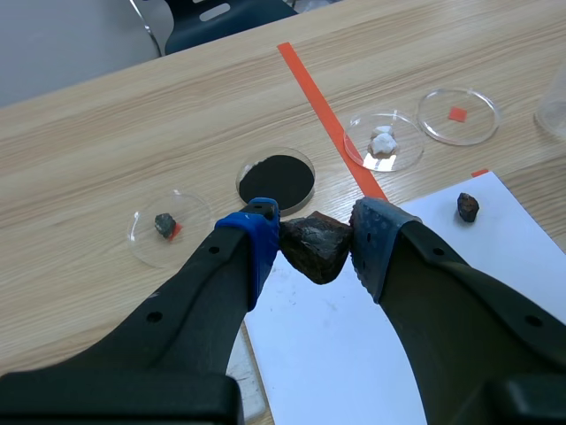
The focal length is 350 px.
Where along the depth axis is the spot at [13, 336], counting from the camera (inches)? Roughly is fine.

13 inches.

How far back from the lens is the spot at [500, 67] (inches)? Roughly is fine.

18 inches.

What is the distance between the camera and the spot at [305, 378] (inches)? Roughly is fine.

11 inches.

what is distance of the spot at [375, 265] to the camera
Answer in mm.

124 millimetres.

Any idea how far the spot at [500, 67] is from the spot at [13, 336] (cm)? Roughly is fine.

63 centimetres.

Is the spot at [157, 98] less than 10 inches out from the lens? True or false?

False.

